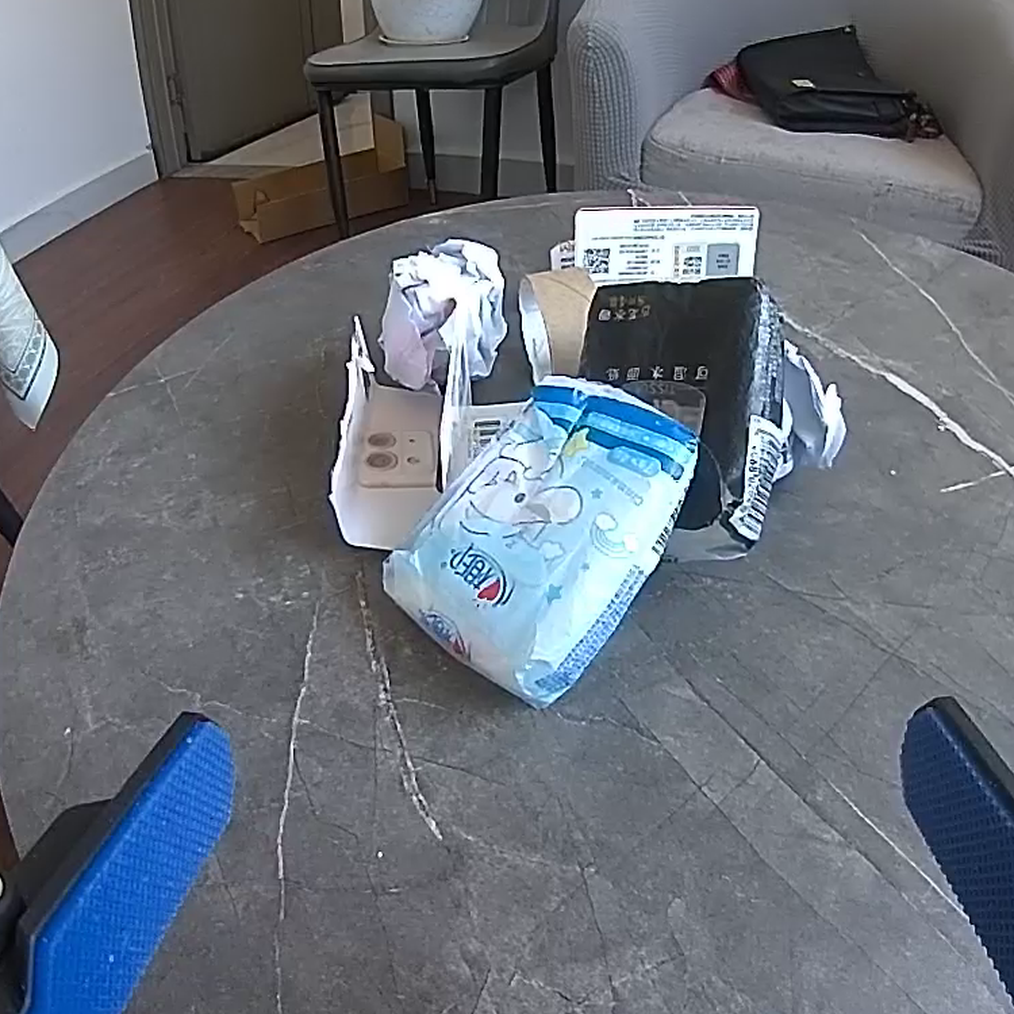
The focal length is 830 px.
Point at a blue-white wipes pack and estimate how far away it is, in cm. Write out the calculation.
Location: (523, 569)
Endpoints: (454, 656), (646, 404)
Size in pixels = sqrt((646 - 454)**2 + (656 - 404)**2) = 317 px
Actual size ~ 7.5 cm
Depth = focal length * actual size / size in pixels = 830 * 7.5 / 317 = 19.6 cm
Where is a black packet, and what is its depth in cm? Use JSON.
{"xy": [659, 344], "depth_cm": 22.2}
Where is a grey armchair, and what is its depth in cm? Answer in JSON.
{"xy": [682, 2], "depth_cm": 119.0}
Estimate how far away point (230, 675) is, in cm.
19.9
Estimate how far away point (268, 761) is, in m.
0.179
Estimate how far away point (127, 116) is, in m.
2.028
